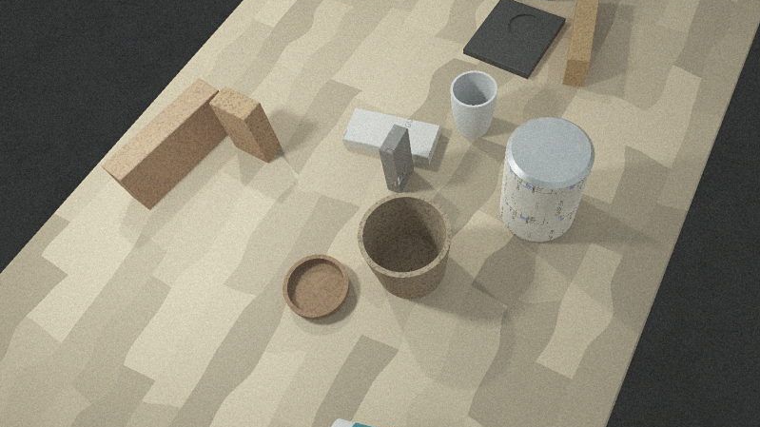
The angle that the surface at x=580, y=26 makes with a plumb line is 90°.
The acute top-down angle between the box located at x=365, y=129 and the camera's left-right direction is 20°.
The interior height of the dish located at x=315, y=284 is 1 centimetre.
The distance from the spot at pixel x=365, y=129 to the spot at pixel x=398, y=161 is 9 centimetres.
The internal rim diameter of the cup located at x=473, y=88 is 4 centimetres.
